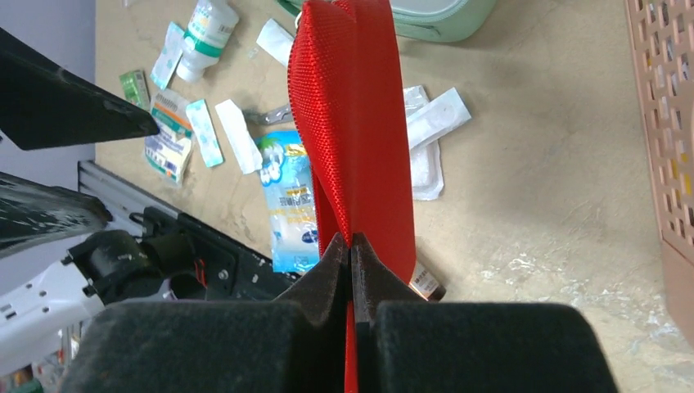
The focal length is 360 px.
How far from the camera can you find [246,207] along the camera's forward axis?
478 millimetres

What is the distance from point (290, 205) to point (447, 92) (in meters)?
0.216

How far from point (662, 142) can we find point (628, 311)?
15.0cm

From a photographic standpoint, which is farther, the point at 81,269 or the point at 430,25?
the point at 81,269

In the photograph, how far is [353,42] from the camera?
11.8 cm

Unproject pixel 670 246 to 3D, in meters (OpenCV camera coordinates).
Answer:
(0.236, 0.032, 0.261)

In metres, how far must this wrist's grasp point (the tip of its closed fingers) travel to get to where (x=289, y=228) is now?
0.296

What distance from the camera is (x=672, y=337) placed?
11.48 inches

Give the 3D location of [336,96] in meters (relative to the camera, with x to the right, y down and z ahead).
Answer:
(-0.005, -0.033, 0.110)

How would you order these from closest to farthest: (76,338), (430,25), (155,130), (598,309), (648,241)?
(155,130) < (430,25) < (648,241) < (598,309) < (76,338)

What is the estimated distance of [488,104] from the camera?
0.319 m

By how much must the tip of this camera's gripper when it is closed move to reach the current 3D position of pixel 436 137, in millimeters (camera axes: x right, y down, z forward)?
(78, -75, 180)

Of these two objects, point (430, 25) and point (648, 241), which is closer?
point (430, 25)

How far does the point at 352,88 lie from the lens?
0.117 m

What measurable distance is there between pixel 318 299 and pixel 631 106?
31.2 cm

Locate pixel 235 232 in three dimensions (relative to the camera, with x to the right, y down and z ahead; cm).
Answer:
(-16.6, 4.1, 49.8)

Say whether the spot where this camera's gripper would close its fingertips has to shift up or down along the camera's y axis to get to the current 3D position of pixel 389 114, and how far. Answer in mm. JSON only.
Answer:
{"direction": "up", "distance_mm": 53}

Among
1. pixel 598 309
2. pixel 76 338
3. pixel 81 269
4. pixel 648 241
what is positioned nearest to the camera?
pixel 648 241

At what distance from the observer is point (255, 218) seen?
1.558 feet

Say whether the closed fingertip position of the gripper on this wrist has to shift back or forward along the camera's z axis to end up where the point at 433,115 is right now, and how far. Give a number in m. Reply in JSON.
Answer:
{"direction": "forward", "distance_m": 0.171}

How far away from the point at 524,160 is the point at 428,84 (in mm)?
113

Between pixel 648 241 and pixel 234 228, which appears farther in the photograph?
pixel 234 228

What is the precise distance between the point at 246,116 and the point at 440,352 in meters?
0.454

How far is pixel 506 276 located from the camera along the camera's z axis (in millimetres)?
342

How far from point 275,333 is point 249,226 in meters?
0.470

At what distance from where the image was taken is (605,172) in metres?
0.290

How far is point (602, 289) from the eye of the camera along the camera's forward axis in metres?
0.307
